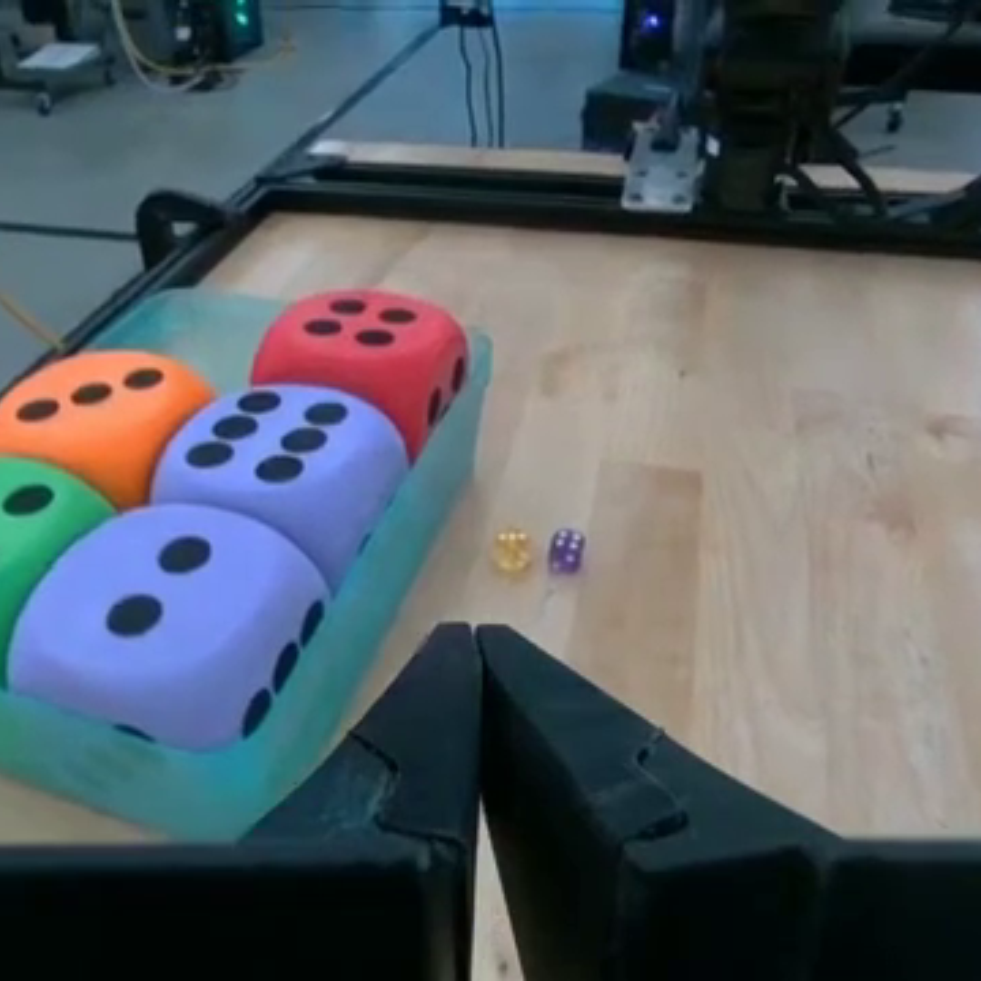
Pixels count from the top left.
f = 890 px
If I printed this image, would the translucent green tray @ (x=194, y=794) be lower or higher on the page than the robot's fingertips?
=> The translucent green tray @ (x=194, y=794) is lower in the image.
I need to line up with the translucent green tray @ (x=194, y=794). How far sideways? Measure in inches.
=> The lateral shift required before the jaws line up with the translucent green tray @ (x=194, y=794) is 3 in to the left.
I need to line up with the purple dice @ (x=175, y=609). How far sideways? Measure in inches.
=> The lateral shift required before the jaws line up with the purple dice @ (x=175, y=609) is 3 in to the left.
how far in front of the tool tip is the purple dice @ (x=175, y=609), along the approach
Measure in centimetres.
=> Projected onto the approach axis, the distance from the fingertips to the purple dice @ (x=175, y=609) comes to 14 cm.
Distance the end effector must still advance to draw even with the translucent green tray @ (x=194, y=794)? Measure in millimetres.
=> Counting only the direction the gripper points, the translucent green tray @ (x=194, y=794) is ahead of the jaw tips by 118 mm.
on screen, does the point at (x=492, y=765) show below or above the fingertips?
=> The point at (x=492, y=765) appears below the fingertips in the 2D image.
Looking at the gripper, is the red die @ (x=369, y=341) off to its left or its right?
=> The red die @ (x=369, y=341) lies to the gripper's left.
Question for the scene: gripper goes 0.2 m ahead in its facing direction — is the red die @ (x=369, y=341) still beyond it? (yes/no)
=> Yes.
